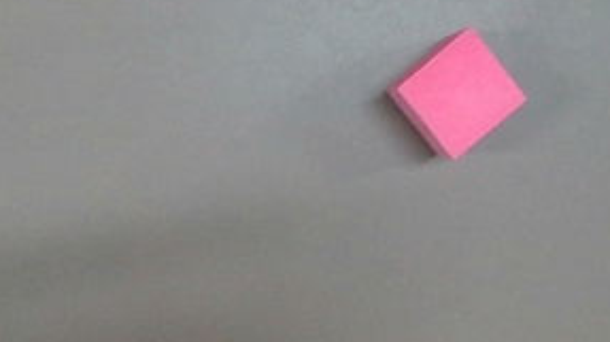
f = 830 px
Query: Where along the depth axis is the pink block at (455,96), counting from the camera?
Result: 51.3 cm
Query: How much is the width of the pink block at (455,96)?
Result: 6.2 cm
